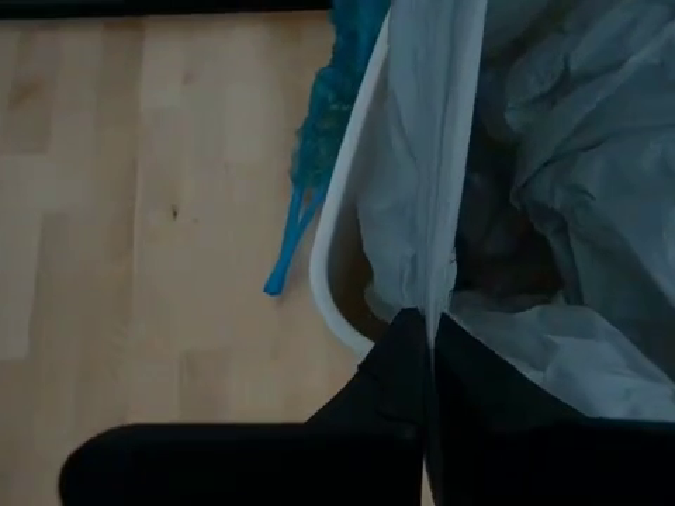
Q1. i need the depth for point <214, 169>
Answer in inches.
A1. approx. 18.2 in

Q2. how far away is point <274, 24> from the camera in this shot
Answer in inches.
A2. approx. 20.3 in

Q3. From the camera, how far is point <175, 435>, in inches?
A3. approx. 1.4 in

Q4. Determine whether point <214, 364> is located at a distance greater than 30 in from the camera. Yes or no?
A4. no

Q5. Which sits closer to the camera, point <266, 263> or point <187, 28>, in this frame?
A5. point <266, 263>

